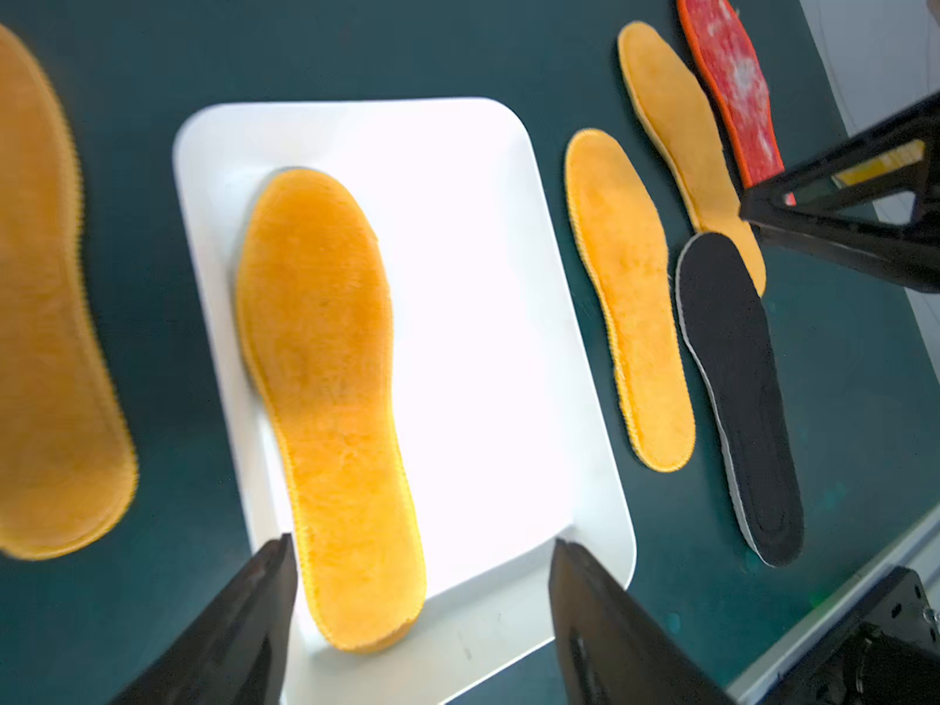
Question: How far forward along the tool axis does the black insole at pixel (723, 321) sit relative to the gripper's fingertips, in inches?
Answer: 8.7 inches.

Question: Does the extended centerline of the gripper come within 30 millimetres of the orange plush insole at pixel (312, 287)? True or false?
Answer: False.

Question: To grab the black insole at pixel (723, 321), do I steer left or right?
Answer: Right.

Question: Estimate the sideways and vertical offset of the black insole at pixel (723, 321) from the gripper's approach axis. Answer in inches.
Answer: Right by 9.1 inches, down by 1.5 inches.

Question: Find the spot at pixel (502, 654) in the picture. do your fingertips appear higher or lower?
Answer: Higher.

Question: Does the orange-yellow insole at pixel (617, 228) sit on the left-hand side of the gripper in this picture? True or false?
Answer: False.

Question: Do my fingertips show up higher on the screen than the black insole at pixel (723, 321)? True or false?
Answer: False.

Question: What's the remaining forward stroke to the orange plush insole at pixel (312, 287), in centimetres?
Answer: 13.6 centimetres.

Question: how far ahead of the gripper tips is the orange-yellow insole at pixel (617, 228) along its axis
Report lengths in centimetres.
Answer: 23.1 centimetres.

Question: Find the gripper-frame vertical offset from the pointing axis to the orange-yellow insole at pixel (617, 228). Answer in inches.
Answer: Up by 1.1 inches.

